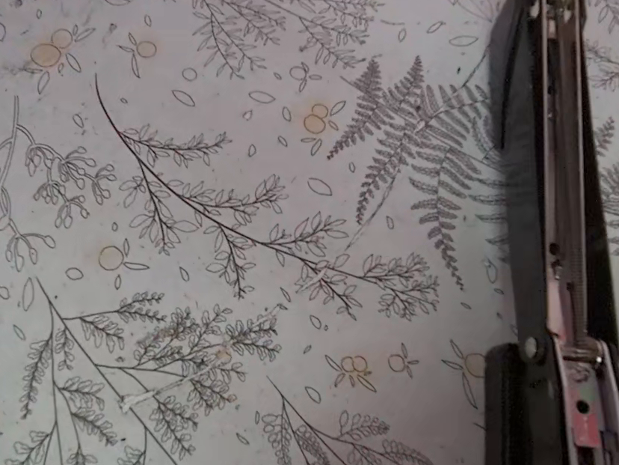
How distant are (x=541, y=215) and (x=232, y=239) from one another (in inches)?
4.10

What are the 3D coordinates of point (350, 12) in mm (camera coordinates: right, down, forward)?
(17, -88, 236)

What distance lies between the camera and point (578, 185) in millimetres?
174

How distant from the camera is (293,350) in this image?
171 mm

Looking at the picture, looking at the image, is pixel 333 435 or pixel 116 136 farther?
pixel 116 136

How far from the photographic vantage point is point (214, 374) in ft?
0.542

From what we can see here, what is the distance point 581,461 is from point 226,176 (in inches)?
5.74

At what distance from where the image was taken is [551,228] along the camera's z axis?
166 mm

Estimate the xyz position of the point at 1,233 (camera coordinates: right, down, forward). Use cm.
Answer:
(-11.5, 0.1, 18.1)

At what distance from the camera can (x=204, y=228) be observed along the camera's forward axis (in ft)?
0.615

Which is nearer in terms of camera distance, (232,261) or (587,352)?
(587,352)

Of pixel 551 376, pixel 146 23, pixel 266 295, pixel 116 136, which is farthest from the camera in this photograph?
pixel 146 23

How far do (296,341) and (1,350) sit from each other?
10.2cm

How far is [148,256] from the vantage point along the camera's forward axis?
0.181 meters

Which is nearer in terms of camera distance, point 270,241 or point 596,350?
point 596,350

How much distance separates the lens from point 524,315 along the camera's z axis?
16.3 cm

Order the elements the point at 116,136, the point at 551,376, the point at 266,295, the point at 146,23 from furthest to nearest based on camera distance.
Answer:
the point at 146,23
the point at 116,136
the point at 266,295
the point at 551,376

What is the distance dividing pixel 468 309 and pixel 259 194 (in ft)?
0.283

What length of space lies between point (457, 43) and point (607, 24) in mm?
68

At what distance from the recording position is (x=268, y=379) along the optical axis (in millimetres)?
166

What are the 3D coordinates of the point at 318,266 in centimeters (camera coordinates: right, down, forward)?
(0.2, 1.3, 18.4)

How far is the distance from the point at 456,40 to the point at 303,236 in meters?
0.110

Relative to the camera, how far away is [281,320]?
175 mm
